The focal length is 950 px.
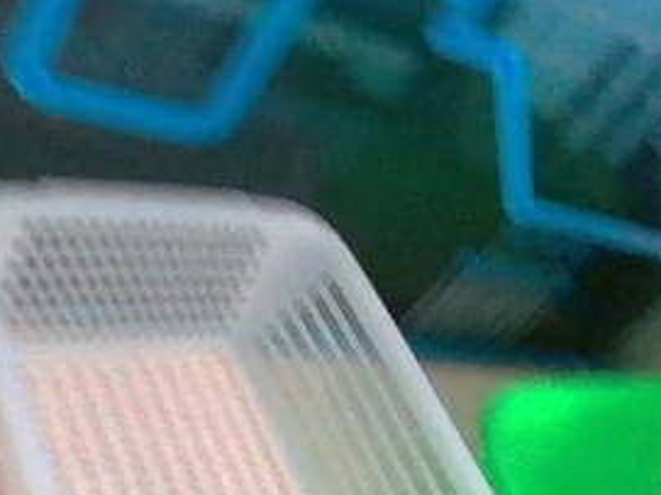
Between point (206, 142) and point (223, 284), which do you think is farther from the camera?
point (223, 284)

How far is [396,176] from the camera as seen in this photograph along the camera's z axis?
2.099 ft

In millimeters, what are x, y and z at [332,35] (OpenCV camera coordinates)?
(1, -116, 532)

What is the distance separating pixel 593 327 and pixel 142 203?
1.644 feet

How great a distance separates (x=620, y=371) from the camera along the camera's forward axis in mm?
934

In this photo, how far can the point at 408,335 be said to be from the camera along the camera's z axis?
0.798 m

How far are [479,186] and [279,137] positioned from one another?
0.169m

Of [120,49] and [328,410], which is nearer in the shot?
[120,49]

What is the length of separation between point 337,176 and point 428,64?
0.313 ft

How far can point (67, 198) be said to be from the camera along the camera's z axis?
1.715ft

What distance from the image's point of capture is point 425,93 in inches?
23.18

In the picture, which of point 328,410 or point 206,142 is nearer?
point 206,142

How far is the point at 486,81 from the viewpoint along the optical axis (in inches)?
23.58

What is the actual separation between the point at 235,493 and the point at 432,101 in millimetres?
270

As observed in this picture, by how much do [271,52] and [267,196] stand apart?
0.373 ft

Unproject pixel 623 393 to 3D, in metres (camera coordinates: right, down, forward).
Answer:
(0.220, 0.111, 0.716)

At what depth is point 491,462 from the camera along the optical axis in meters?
0.584

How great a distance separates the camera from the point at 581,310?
859mm

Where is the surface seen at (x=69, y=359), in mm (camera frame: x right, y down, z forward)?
(-158, 68, 566)

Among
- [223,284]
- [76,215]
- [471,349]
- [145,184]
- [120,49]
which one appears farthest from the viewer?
[471,349]

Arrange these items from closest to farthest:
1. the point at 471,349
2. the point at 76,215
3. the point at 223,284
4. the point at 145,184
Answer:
1. the point at 76,215
2. the point at 145,184
3. the point at 223,284
4. the point at 471,349

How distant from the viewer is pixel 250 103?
1.803 feet

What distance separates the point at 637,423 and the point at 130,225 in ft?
1.467
